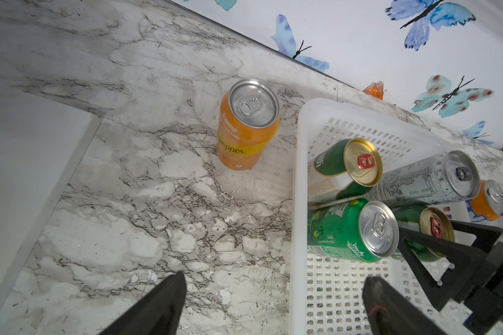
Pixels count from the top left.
(1) Which of the bright green can @ (352, 228) and the silver can @ (438, 179) has the smaller distance to the fingertips? Return JSON.
Solution: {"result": "bright green can"}
(2) Which of the white basket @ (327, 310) and the orange can @ (249, 109) has the smaller distance to the fingertips? Return JSON.
Solution: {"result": "orange can"}
